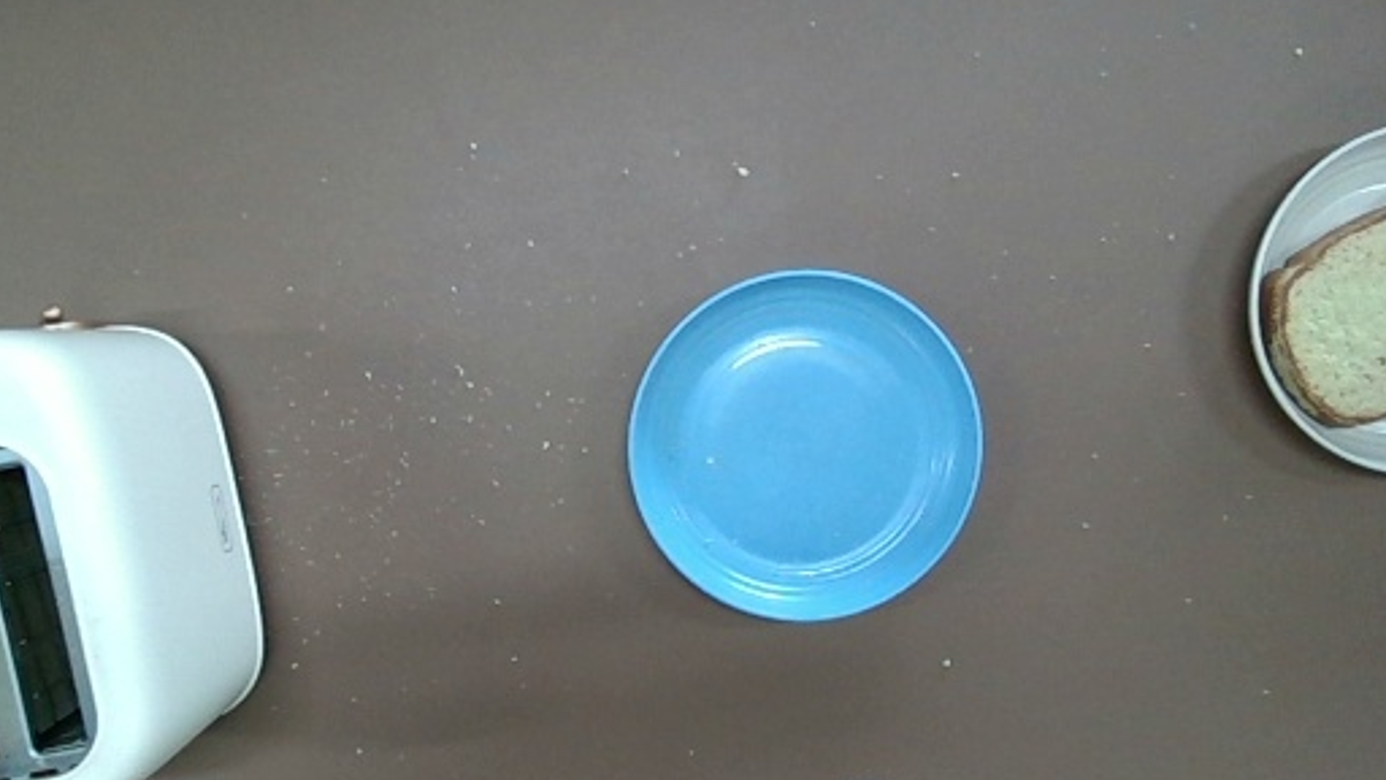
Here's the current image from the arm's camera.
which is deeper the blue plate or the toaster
the blue plate

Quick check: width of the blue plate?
approximately 197 mm

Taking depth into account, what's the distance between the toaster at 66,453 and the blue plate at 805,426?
approximately 380 mm

